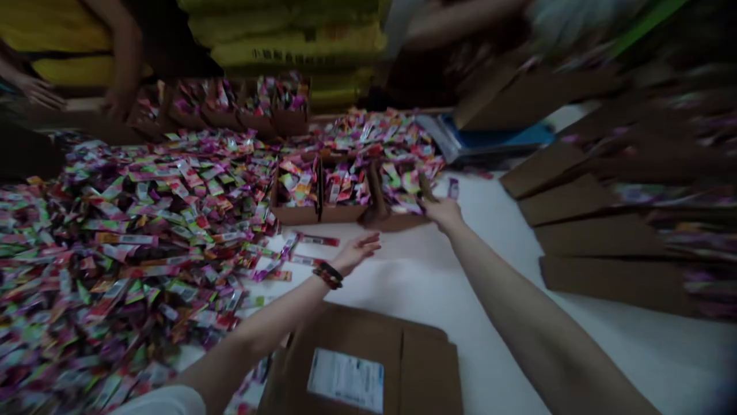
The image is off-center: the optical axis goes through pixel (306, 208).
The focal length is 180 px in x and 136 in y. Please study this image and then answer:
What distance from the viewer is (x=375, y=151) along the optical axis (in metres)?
0.585

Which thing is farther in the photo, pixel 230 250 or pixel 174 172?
pixel 230 250

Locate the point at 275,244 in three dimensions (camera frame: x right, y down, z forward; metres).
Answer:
(-0.094, 0.145, 0.539)

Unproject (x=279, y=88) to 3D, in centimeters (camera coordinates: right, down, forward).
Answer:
(-8.7, -49.8, 57.1)

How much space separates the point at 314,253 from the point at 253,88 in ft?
2.396

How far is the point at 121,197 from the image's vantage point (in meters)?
0.449

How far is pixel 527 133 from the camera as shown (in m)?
0.573

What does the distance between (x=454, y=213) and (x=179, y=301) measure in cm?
66.8

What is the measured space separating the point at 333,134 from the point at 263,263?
68.4 cm

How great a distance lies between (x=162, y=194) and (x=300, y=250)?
411 mm

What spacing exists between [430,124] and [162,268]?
1005 millimetres

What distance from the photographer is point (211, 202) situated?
46.0 centimetres

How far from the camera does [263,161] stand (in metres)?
0.609

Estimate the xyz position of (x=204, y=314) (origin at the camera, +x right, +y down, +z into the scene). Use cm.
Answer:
(-25.6, 35.5, 44.9)

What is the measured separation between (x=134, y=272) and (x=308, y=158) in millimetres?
553

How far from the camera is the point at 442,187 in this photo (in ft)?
1.953

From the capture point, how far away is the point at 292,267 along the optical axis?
1.654 ft

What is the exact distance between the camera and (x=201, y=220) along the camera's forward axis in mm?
475

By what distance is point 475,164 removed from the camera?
617 mm
